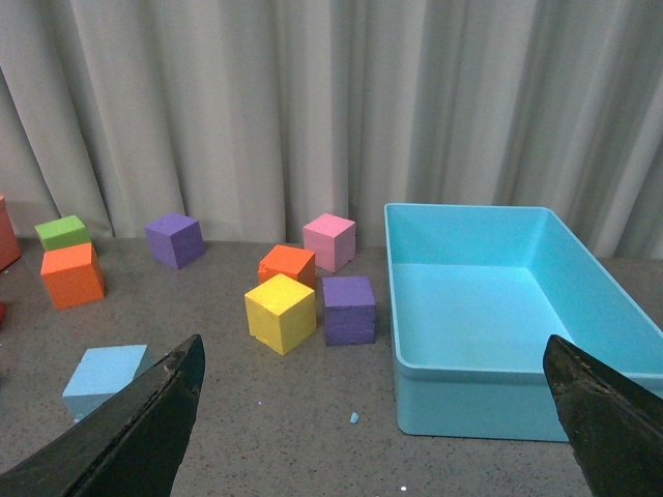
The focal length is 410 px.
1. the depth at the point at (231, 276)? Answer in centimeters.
I'd say 62.6cm.
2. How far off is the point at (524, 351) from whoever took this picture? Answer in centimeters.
Around 48.1cm.
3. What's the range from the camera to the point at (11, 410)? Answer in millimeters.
Depth: 417mm.
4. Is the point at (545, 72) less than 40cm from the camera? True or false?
False
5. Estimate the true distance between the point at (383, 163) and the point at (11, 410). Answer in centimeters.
About 57.3cm.
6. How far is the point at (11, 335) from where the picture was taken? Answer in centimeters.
51.7cm or so.
